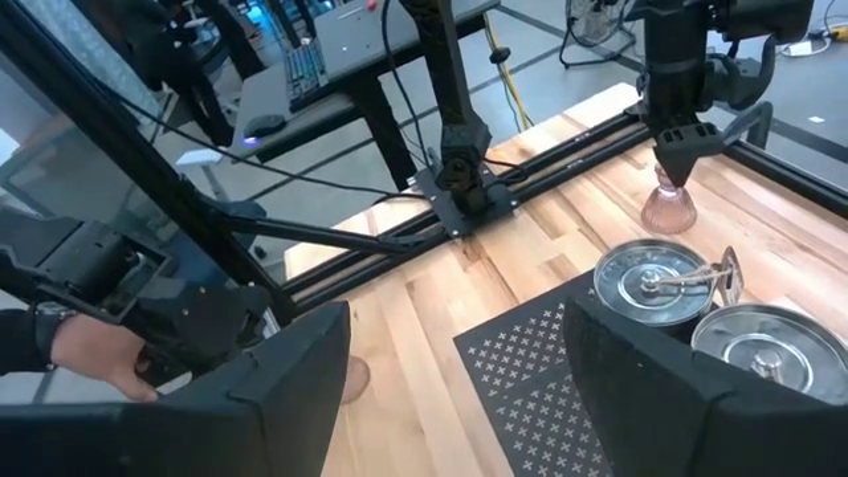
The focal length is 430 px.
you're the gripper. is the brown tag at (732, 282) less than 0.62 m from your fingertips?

Yes.

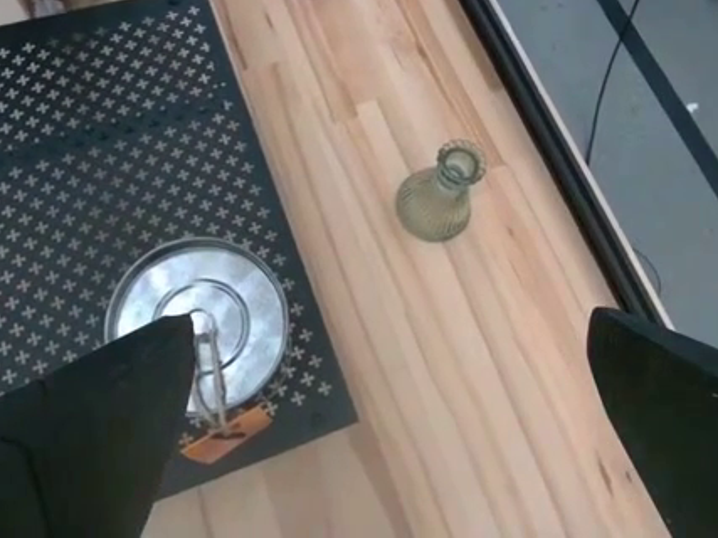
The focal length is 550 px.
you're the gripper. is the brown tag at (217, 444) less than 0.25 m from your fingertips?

Yes.

